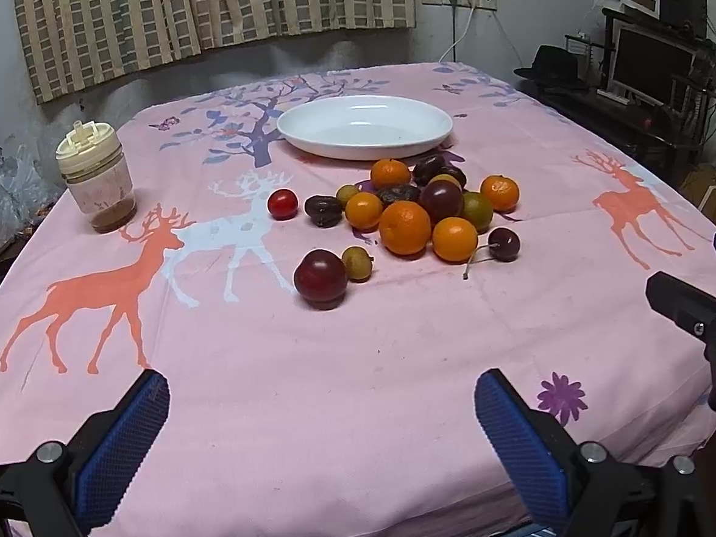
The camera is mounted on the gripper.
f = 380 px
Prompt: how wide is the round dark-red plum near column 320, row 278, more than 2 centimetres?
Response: Yes.

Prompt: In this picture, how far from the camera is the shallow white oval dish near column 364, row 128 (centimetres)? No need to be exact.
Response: That's 56 centimetres.

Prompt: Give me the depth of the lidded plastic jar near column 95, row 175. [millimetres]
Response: About 360 millimetres from the camera.

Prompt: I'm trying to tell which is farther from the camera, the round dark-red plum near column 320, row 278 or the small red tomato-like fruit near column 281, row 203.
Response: The small red tomato-like fruit is more distant.

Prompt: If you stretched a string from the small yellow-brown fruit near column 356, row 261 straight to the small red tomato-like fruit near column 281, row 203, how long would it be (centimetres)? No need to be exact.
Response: Straight line: 12 centimetres.

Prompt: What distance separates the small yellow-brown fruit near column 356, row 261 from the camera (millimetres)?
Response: Its depth is about 295 millimetres.

